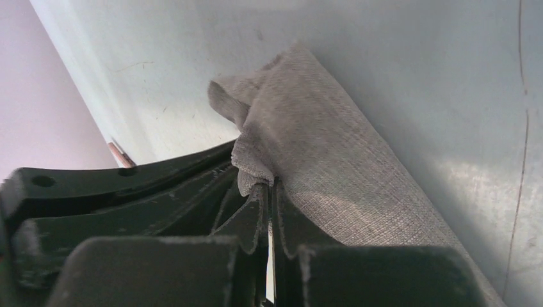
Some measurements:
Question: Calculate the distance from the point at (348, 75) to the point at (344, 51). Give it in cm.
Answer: Approx. 1.1 centimeters

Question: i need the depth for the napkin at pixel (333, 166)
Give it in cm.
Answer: Approx. 13.2 centimeters

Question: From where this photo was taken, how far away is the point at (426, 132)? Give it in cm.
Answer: Approx. 11.8 centimeters

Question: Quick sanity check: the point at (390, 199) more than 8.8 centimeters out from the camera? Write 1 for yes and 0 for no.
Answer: 1

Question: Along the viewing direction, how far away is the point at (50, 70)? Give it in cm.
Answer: Approx. 56.4 centimeters

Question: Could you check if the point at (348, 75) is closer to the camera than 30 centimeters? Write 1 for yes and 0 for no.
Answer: 1

